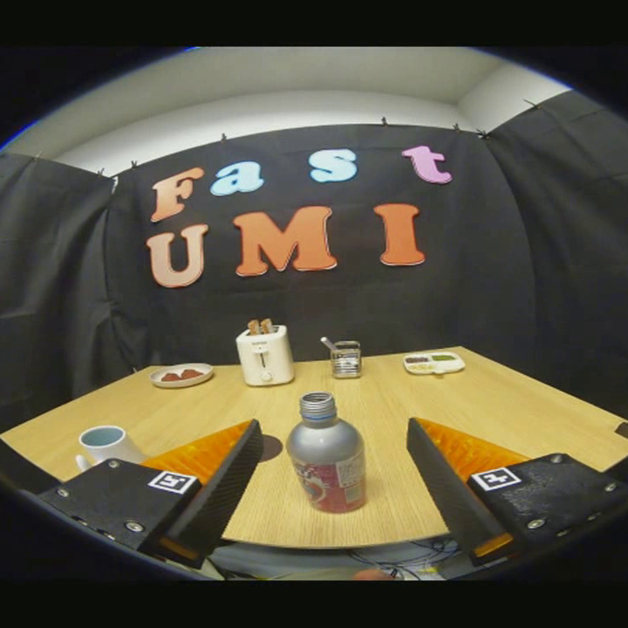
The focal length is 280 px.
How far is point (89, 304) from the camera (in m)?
0.891
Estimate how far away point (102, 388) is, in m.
0.681
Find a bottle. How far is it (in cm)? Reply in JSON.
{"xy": [327, 453], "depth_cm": 21.6}
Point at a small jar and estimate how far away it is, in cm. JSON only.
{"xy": [345, 358], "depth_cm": 71.4}
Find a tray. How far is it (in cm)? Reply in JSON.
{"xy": [433, 363], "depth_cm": 70.5}
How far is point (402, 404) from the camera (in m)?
0.524
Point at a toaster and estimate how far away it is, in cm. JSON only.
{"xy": [266, 355], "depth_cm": 69.1}
